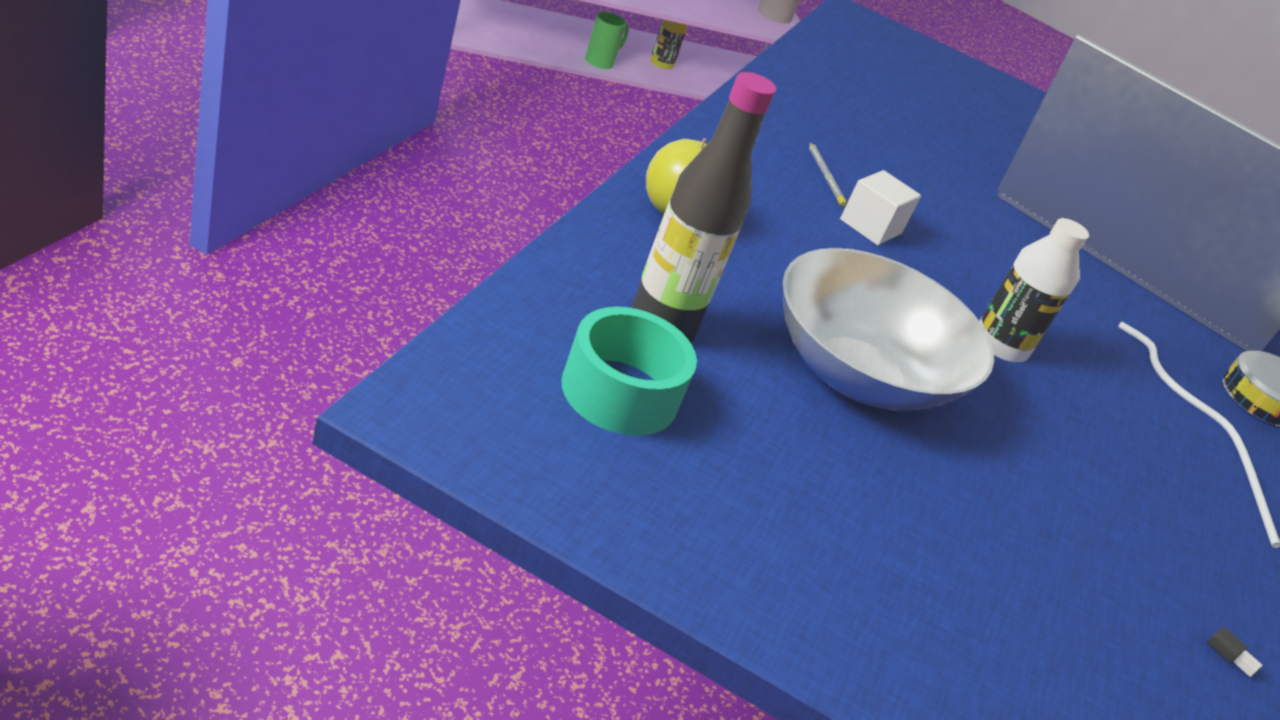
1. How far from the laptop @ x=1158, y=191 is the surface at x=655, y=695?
3 feet.
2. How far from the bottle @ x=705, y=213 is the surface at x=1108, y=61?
2 feet.
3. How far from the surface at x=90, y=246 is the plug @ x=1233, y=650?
5 feet.
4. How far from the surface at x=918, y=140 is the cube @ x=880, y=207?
1 foot.
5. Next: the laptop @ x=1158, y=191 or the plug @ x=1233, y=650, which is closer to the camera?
The plug.
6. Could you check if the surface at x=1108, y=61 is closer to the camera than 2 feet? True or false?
False.
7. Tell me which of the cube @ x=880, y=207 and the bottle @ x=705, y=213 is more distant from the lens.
The cube.
